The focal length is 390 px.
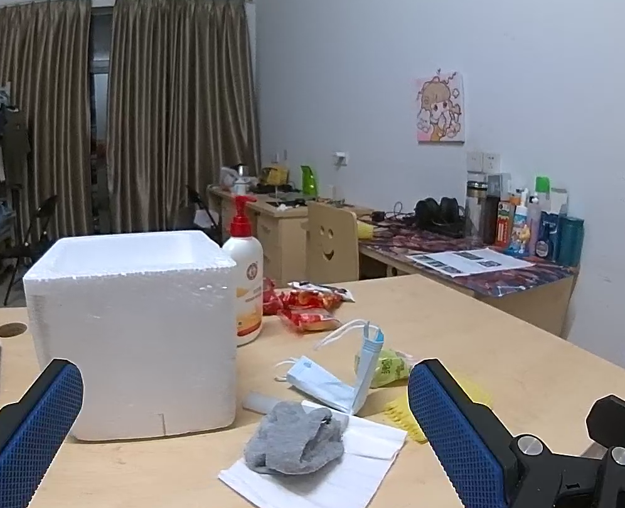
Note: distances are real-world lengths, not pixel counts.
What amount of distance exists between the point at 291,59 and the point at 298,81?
263 mm

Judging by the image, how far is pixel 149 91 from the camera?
323.6cm

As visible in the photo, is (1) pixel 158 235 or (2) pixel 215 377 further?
(1) pixel 158 235

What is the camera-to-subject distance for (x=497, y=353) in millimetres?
508

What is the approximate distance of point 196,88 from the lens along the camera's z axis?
3.451 meters

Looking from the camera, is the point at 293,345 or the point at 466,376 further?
the point at 293,345

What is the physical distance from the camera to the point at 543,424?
0.338 metres

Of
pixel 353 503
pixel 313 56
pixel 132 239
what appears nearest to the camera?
pixel 353 503

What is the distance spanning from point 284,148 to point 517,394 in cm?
304.3

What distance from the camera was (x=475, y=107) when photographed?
4.504ft

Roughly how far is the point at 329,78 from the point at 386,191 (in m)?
0.952

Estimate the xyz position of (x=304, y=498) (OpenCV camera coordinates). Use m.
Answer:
(0.002, 0.186, 0.254)

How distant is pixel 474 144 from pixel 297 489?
4.823 ft

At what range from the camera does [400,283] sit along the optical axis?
817mm

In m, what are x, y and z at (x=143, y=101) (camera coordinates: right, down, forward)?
(-1.566, -1.469, 3.223)

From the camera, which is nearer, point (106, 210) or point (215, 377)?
point (215, 377)

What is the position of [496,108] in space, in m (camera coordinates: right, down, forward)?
(0.721, -0.534, 1.281)

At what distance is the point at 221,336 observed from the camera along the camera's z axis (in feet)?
1.014

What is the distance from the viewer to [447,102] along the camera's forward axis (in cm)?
151.6

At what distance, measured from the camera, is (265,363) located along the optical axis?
467 millimetres

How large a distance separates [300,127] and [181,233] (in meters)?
2.636

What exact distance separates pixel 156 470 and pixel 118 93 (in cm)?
372.9

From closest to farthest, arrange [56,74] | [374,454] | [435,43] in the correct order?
[374,454] < [435,43] < [56,74]
